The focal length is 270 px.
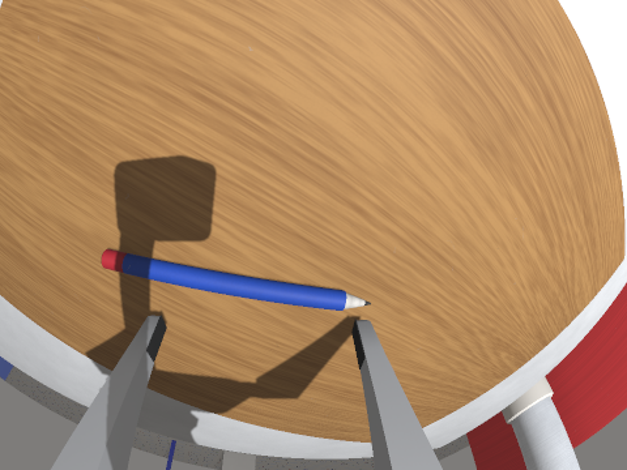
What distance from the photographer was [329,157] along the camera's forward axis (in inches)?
3.44

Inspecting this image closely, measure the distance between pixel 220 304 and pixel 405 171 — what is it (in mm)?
97

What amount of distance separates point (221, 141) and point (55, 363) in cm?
27.6

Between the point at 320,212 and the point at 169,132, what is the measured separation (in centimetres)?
6.0

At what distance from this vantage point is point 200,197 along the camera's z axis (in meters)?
0.09

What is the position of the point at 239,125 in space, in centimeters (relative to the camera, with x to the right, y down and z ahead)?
(-2.3, -3.4, 7.9)

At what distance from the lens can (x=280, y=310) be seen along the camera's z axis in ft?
0.40

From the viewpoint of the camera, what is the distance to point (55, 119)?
6.6 centimetres

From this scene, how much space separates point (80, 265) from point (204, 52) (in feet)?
0.38

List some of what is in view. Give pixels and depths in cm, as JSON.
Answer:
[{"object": "pen", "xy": [230, 282], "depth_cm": 10.2}]

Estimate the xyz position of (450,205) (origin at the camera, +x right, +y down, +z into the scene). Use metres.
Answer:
(0.055, -0.012, 0.100)

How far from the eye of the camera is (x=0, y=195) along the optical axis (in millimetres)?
74

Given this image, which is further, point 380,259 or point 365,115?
point 380,259

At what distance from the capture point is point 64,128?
0.225 ft

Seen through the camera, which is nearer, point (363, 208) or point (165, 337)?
point (363, 208)

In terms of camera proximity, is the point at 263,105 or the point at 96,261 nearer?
the point at 263,105

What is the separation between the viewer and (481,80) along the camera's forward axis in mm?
75

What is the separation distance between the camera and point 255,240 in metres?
0.10
